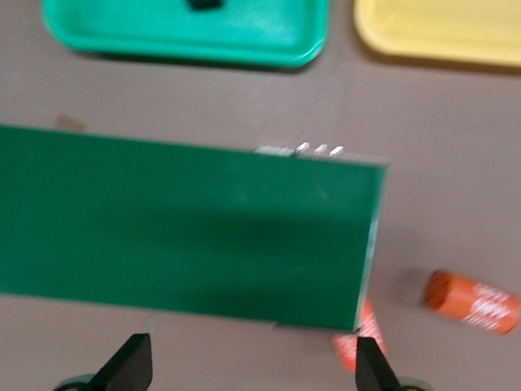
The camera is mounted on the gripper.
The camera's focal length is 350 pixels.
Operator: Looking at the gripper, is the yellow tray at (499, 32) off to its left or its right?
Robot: Right.
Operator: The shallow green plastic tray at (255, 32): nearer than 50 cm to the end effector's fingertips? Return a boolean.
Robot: True
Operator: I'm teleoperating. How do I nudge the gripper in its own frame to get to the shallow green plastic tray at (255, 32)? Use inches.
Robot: 0.5 in to the left, 8.5 in up and 7.7 in forward.
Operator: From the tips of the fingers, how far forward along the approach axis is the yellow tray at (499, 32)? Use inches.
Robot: About 7.6 in.
